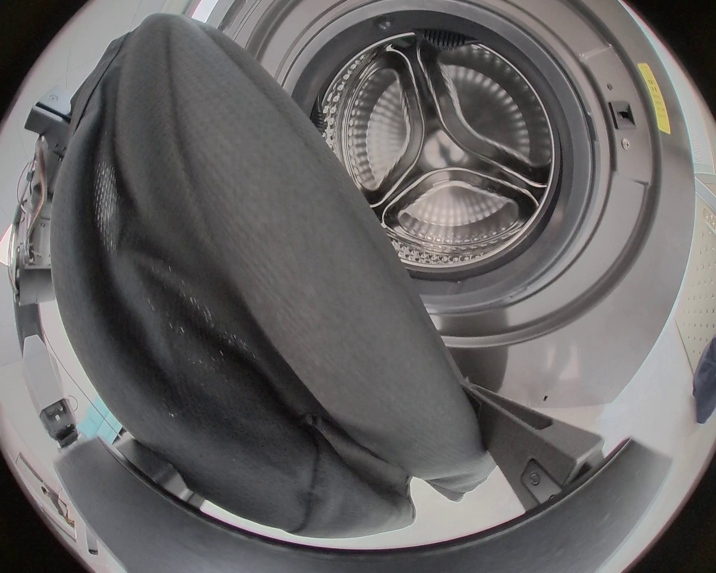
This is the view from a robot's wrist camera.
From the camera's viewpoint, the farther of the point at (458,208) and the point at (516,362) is the point at (458,208).
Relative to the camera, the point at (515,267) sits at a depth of 16.4 cm.
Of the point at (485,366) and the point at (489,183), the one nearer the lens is the point at (485,366).
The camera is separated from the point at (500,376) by 24.0 cm.
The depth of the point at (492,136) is 26.5 cm.
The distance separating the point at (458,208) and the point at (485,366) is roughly 34.3 cm.
